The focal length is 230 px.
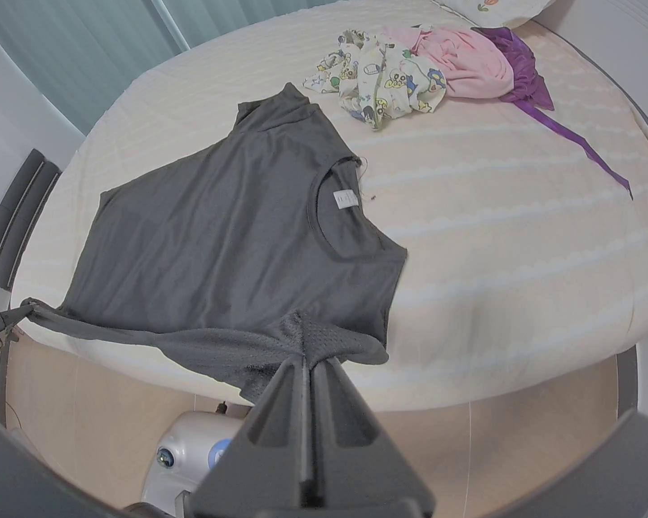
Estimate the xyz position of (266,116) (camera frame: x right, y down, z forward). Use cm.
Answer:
(-10.4, -26.4, 37.7)

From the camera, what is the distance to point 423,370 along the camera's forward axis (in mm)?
211

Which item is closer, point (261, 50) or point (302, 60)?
point (302, 60)

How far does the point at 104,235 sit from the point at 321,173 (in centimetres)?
46.3

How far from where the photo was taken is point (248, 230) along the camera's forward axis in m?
0.297

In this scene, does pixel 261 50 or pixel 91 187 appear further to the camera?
pixel 261 50

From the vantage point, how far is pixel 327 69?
0.406 meters

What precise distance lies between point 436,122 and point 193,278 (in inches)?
17.05

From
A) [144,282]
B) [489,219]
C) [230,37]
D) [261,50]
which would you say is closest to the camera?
[489,219]

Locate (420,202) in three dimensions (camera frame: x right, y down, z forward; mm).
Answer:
(121, -68, 274)

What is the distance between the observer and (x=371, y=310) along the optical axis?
0.771ft

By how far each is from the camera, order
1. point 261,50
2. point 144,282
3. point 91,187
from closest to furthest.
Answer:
point 144,282
point 91,187
point 261,50

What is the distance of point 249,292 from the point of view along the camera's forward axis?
265 mm

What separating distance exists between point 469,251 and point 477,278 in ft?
0.103

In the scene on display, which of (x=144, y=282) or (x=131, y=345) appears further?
(x=144, y=282)

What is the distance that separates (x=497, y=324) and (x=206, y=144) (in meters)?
0.548

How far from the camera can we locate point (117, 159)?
484mm

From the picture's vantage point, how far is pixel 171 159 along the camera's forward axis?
0.410m

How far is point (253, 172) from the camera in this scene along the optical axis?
0.331 meters

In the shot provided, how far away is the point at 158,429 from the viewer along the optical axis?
591 mm

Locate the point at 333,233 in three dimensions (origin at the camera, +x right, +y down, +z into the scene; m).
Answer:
(0.011, -0.030, 0.274)

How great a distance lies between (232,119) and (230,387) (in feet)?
1.593

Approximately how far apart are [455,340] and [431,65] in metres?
0.407
